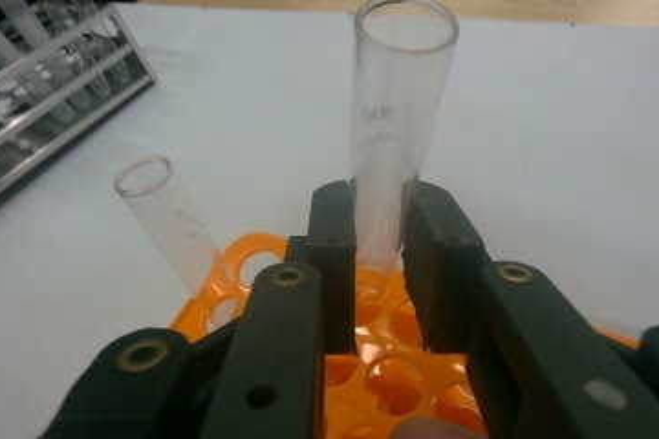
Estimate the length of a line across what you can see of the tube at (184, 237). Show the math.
Physical size ≈ 1.5 cm
Edge pixels: (161, 254), (203, 225)
Size in the image = √((203 − 161)² + (254 − 225)²) = 51 px
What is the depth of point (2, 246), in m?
0.270
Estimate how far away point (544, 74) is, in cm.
28.2
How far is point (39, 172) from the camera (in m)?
0.317
